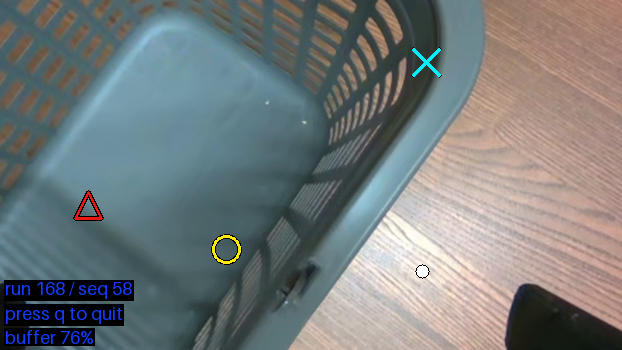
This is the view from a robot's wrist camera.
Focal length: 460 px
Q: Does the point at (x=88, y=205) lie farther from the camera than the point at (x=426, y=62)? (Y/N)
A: Y
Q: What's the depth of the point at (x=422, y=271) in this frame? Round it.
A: About 47 cm
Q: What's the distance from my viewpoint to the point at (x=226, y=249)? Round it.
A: About 44 cm
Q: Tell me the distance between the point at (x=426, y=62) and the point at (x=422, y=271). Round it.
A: About 30 cm
